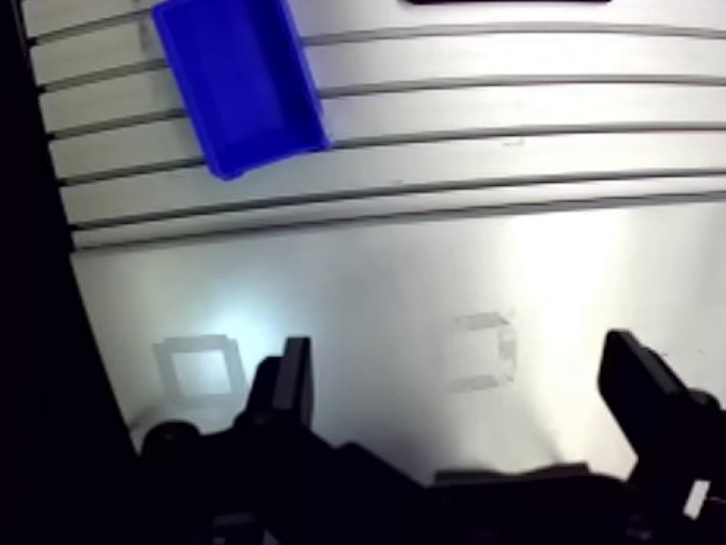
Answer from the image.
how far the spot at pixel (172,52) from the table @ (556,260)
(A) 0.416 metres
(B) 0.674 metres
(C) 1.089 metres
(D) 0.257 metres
A
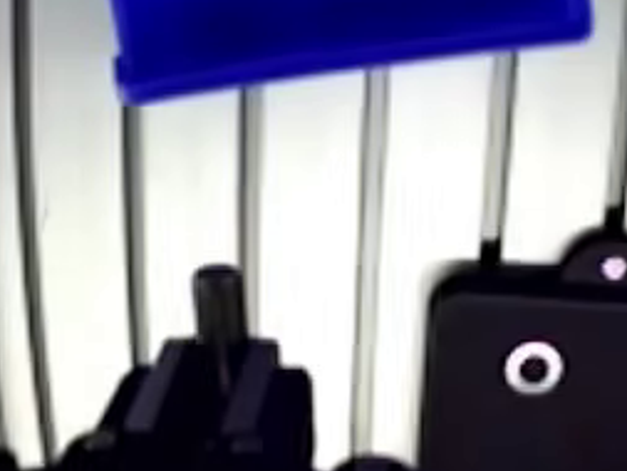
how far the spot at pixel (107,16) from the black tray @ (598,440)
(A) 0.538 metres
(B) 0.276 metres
B
